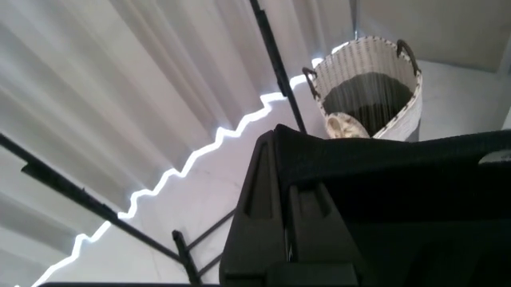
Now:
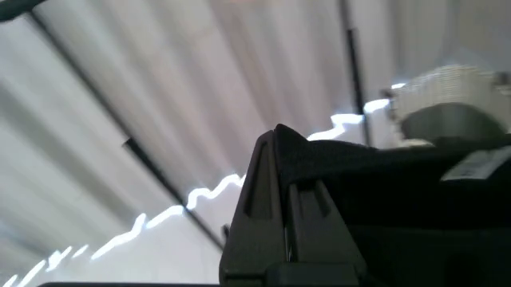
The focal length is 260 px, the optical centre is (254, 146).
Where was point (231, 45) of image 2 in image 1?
[144, 37]
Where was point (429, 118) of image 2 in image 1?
[349, 89]
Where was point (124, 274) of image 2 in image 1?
out of view
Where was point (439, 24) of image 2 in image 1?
out of view
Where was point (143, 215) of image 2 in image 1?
[81, 234]
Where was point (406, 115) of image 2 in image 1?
[330, 90]
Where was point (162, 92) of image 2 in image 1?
[73, 100]
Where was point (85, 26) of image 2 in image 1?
out of view
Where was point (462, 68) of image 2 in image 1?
[372, 40]
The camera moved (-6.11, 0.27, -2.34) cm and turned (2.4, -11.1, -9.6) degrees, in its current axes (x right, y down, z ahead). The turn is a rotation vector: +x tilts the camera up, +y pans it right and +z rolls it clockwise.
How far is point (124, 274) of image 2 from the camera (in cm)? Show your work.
Match in image 1: out of view, so can't triangulate
Depth by eye ≈ 131.9 cm
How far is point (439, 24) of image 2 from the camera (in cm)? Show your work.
Match in image 1: out of view, so can't triangulate
Depth by eye ≈ 147.2 cm
